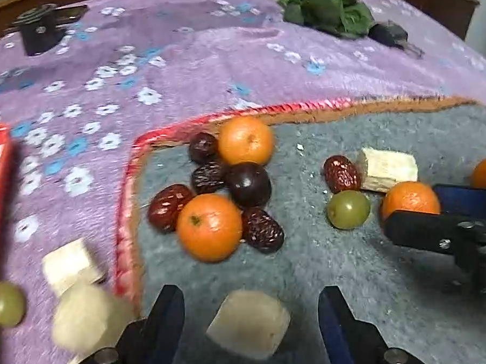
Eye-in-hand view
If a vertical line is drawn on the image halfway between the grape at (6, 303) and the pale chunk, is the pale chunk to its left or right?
Right.
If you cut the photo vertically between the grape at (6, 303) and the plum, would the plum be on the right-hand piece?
Yes.
